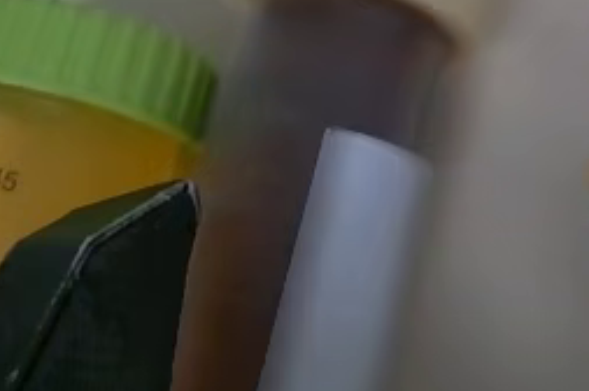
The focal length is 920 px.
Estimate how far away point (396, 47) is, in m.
0.123
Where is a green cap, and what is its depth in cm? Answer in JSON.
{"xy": [26, 40], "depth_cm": 11.9}
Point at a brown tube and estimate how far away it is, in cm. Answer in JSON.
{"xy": [352, 57], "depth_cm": 12.1}
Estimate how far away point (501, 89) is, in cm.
13.8
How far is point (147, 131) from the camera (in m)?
0.124
